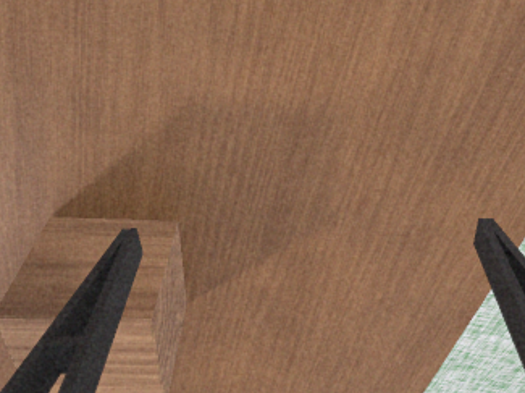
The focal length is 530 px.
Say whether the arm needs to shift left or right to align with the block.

Left

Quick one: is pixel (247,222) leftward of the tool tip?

Yes

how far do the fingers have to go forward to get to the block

5 centimetres

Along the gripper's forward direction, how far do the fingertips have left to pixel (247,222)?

10 centimetres

